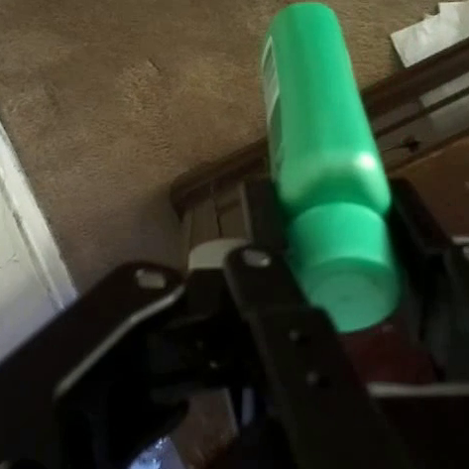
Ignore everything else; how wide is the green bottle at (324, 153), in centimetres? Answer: 2.3 centimetres
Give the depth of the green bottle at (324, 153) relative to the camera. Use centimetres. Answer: 15.6 centimetres
